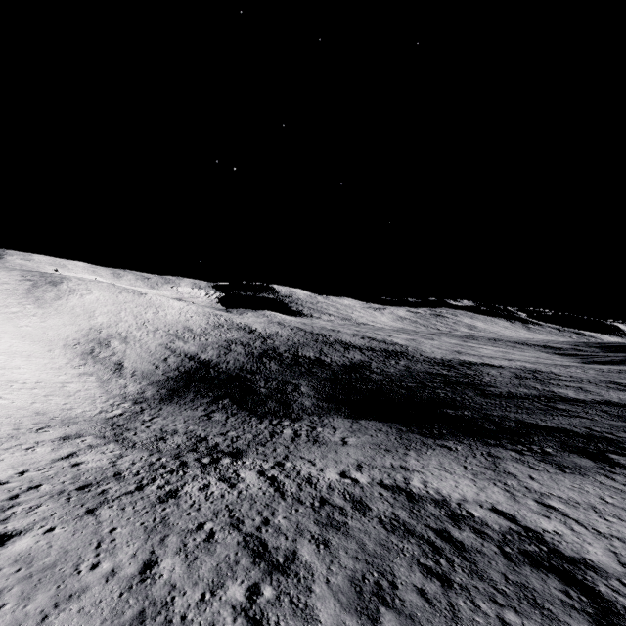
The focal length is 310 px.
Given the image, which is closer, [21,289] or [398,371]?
[398,371]

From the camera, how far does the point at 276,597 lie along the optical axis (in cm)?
883

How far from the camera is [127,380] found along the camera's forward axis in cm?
5153

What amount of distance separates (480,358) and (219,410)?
63.7 metres

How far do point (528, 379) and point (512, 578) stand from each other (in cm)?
4831

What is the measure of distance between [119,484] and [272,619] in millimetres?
12850

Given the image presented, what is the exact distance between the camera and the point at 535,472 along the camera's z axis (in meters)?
19.1

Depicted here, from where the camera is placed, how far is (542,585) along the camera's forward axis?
31.5 feet

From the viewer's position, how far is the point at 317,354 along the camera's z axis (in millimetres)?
73312

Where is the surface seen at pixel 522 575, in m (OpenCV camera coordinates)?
(6.73, 8.43, 10.05)

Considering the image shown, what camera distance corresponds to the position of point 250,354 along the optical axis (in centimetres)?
7031

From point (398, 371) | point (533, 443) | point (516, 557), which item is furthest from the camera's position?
point (398, 371)

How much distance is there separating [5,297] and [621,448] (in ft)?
302

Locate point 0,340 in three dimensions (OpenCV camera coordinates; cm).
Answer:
(-4789, 427, 4797)

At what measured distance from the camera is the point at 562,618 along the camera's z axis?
27.4ft

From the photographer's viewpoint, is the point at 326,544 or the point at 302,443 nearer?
the point at 326,544

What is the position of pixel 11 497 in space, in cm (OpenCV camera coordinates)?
(-1369, 836, 1420)

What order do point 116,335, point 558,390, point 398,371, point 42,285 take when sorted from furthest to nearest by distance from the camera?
point 42,285
point 116,335
point 398,371
point 558,390

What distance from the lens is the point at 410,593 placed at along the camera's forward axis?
9.16 metres

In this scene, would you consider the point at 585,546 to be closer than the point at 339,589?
No

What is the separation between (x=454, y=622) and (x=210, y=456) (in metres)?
18.9

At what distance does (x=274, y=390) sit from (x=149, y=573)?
38797mm

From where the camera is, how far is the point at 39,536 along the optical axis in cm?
1120
